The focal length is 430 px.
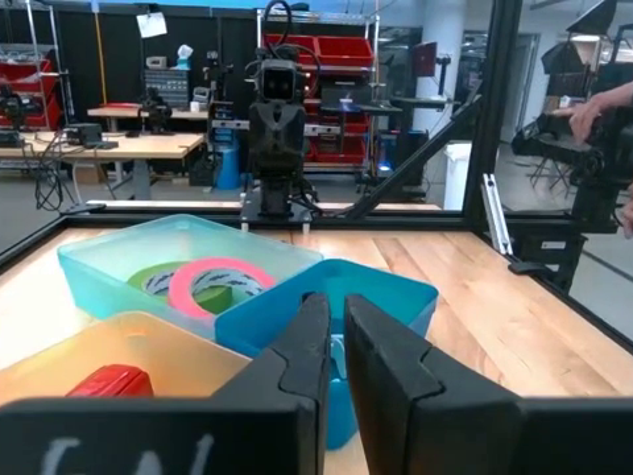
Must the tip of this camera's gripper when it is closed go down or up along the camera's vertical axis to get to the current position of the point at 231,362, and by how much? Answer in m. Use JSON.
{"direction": "down", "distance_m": 0.064}

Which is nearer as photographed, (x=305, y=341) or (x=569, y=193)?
(x=305, y=341)

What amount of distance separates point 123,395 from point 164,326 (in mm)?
55

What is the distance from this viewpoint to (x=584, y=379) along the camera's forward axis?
395mm

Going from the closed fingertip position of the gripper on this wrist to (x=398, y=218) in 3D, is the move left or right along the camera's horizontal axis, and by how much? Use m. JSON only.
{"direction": "right", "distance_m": 0.146}

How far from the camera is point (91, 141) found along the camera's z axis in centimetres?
199.2

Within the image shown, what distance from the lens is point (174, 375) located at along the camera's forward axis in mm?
321

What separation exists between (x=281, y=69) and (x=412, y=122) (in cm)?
343.2

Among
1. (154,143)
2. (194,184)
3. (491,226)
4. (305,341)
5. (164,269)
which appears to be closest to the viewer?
(305,341)

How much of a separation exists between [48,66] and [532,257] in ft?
13.289

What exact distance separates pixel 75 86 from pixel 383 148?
2742 mm

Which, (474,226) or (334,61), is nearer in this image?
(474,226)

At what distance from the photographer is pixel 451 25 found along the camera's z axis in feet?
12.645

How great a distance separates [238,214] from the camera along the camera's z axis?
80.0 centimetres

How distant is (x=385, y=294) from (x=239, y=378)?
14.91 inches

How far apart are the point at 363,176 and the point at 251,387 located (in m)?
3.982

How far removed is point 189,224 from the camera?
0.592 meters

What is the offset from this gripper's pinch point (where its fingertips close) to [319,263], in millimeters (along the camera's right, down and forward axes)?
(-3, 7, 339)

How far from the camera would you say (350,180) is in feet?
13.166

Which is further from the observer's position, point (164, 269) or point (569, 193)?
point (569, 193)

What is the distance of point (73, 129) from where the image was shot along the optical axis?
6.543 feet

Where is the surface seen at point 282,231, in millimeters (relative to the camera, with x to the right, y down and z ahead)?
(-60, -10, 745)

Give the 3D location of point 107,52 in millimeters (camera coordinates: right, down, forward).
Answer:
(-1780, -1576, 3553)

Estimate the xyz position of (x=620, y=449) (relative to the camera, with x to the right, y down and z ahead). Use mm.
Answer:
(25, 17, 35)

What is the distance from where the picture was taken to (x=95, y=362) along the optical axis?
12.12 inches

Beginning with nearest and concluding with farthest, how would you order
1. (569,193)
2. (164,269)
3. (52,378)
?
(52,378), (164,269), (569,193)

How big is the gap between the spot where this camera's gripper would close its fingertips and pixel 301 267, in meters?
0.374
